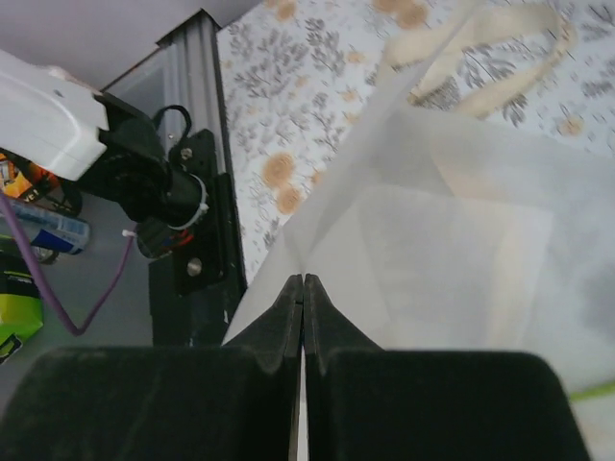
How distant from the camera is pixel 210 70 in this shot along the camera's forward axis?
508 millimetres

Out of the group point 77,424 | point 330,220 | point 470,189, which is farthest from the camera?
point 330,220

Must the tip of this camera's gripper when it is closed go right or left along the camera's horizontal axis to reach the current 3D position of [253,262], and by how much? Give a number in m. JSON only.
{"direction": "left", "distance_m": 0.053}

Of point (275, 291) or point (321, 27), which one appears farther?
point (321, 27)

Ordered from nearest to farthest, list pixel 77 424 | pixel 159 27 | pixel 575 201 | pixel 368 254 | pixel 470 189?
1. pixel 77 424
2. pixel 575 201
3. pixel 470 189
4. pixel 368 254
5. pixel 159 27

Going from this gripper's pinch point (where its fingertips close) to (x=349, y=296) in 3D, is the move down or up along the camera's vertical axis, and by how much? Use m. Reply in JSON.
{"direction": "down", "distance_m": 0.033}

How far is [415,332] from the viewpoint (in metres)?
0.286

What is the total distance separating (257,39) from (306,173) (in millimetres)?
220

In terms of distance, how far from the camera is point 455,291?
0.921ft

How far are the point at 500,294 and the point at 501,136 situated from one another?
0.125 meters

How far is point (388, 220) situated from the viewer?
322 mm

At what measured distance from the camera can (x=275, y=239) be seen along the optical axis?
37.2 centimetres

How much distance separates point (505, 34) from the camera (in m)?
0.319

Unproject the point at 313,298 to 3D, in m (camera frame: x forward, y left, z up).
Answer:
(0.116, -0.002, -0.019)

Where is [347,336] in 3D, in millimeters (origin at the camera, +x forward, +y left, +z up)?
(86, -9, -23)

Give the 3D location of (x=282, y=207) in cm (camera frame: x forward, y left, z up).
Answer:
(38.0, 2.6, 2.7)

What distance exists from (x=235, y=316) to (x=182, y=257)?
0.343 feet

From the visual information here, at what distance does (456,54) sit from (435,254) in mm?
185

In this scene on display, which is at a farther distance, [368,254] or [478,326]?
[368,254]

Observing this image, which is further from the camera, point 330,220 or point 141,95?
point 141,95

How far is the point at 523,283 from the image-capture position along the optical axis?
0.260 m

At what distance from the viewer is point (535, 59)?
30.2cm

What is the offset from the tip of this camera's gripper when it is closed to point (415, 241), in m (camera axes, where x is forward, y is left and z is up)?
(0.157, -0.089, 0.014)

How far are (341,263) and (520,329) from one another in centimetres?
14.4

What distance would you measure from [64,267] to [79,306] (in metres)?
0.081

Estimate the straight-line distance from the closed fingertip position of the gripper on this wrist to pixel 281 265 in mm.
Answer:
212

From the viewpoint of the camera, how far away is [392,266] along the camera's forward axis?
0.309 meters
